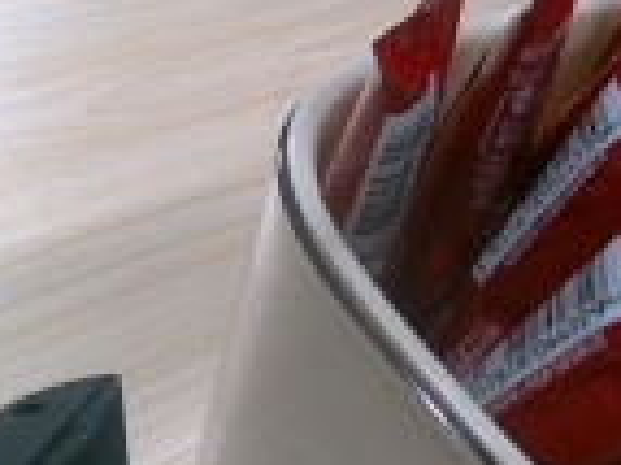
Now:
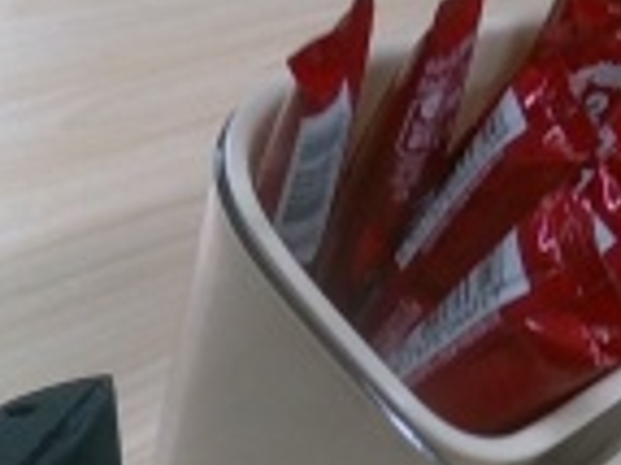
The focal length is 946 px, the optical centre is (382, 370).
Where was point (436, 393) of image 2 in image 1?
[522, 426]
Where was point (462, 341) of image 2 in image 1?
[556, 366]
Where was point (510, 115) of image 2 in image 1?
[613, 111]
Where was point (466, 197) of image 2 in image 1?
[561, 204]
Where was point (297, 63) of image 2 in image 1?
[381, 48]
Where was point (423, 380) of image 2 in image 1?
[507, 409]
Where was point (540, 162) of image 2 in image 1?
out of view
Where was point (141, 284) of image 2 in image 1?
[170, 283]
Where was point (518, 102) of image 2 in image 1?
out of view
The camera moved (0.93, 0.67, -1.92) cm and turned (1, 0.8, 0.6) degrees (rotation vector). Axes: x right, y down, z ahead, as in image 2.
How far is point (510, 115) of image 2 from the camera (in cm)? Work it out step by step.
Same point in image 1: (613, 111)
Lens distortion: small
Corrected for the turn = (613, 111) rotated by (-1, -0.8, -0.6) degrees = (595, 127)
Disparity in x = 595 - 510 = 85 px
Pixels from centre = 595 - 382 = 213 px
Depth = (focal length · move right - pixels from centre · move ahead) / disparity = (946 · 0.93 - 213 · (-1.92)) / 85 = (879.78 - (-408.96)) / 85 = 1288.74 / 85 = 15.2 cm
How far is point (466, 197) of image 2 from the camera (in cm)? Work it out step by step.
Same point in image 1: (561, 204)
Lens distortion: small
Corrected for the turn = (561, 204) rotated by (-1, -0.8, -0.6) degrees = (545, 220)
Disparity in x = 545 - 466 = 79 px
Pixels from centre = 545 - 382 = 163 px
Depth = (focal length · move right - pixels from centre · move ahead) / disparity = (946 · 0.93 - 163 · (-1.92)) / 79 = (879.78 - (-312.96)) / 79 = 1192.74 / 79 = 15.1 cm
